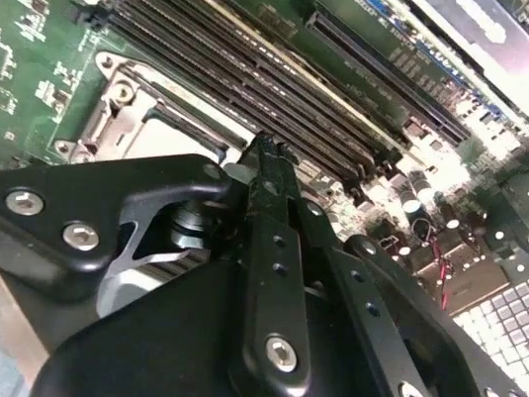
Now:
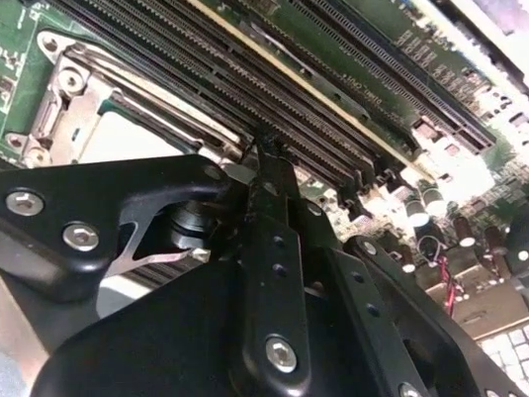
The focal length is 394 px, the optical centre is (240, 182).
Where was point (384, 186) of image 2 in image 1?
[383, 176]
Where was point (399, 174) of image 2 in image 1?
[395, 166]
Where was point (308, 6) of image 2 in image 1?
[322, 30]
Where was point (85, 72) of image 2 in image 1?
[135, 85]
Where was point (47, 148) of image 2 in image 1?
[93, 152]
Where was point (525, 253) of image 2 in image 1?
[501, 233]
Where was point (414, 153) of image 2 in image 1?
[407, 145]
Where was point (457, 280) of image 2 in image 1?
[446, 259]
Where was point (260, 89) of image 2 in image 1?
[280, 97]
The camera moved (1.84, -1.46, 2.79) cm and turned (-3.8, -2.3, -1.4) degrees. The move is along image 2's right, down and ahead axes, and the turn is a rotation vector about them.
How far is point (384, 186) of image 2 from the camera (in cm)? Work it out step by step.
Match in image 1: (383, 176)
Lens distortion: small
Without the rotation = (383, 176) rotated by (3.8, 2.3, 1.4) degrees = (402, 153)
Shift in y = 153 - 186 = -33 px
Pixels from centre = 153 - 182 = -29 px
Depth = (focal length * move down - pixels from centre * move ahead) / shift = (394 * (-1.46) - (-29) * 2.79) / (-33) = (-575.24 - (-80.91)) / (-33) = -494.33 / (-33) = 15.0 cm
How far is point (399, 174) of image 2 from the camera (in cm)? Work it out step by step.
Match in image 1: (395, 166)
Lens distortion: small
Without the rotation = (395, 166) rotated by (3.8, 2.3, 1.4) degrees = (415, 143)
Shift in y = 143 - 174 = -31 px
Pixels from centre = 143 - 182 = -39 px
Depth = (focal length * move down - pixels from centre * move ahead) / shift = (394 * (-1.46) - (-39) * 2.79) / (-31) = (-575.24 - (-108.81)) / (-31) = -466.43 / (-31) = 15.0 cm
